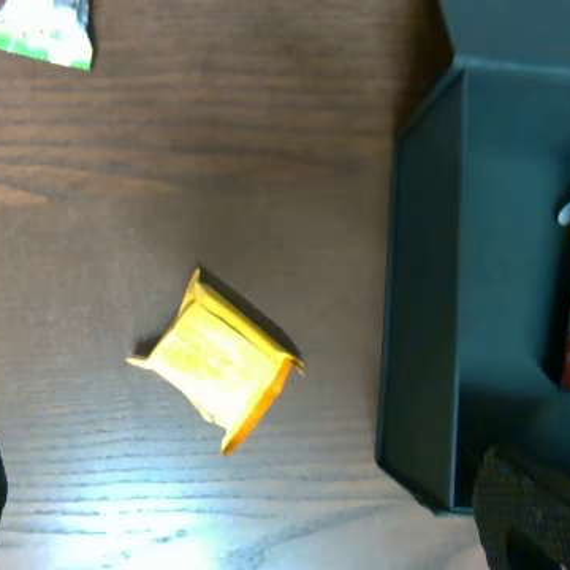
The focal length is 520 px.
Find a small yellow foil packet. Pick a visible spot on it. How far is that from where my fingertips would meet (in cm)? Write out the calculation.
Where the fingertips would meet: at (231, 467), depth ≈ 9.5 cm
Small yellow foil packet: at (217, 357), depth ≈ 25.0 cm
Forward = object depth - fingertip depth = 25.0 - 9.5 = 15.5 cm
Right of the fingertips ≈ -0.8 cm
Down from the fingertips ≈ 0.1 cm
Straight-line distance = √(forward² + right² + down²) = √(15.5² + (-0.8)² + 0.1²) = 15.5 cm
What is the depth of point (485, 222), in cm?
28.7
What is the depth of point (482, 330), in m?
0.281
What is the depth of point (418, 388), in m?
0.228
